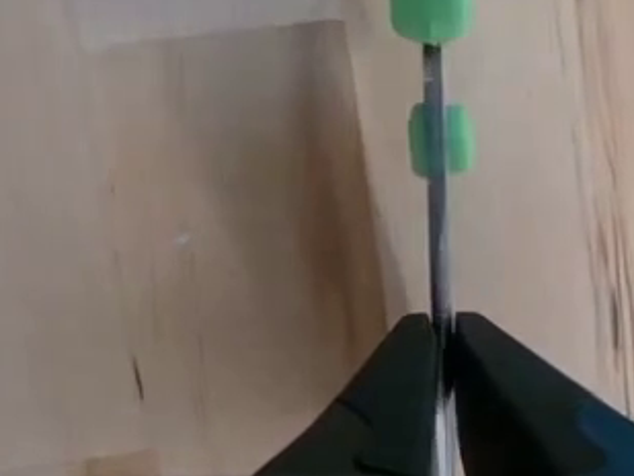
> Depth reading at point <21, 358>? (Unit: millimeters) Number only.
114
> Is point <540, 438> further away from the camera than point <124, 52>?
No
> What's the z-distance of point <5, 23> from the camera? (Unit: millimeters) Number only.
108
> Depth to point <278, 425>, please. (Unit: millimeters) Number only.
114
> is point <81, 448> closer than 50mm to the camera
No
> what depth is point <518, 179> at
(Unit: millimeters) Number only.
109
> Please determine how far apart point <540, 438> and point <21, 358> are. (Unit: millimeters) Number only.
86
